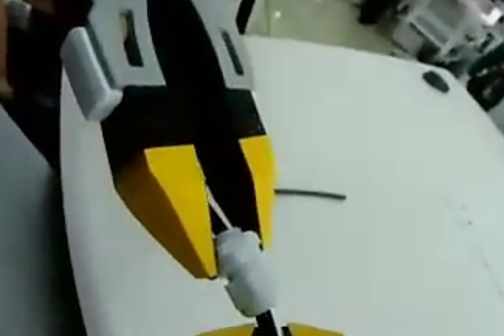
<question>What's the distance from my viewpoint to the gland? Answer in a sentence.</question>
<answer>Measured from the camera, the gland is 0.110 m away.</answer>
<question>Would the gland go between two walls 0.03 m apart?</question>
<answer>yes</answer>
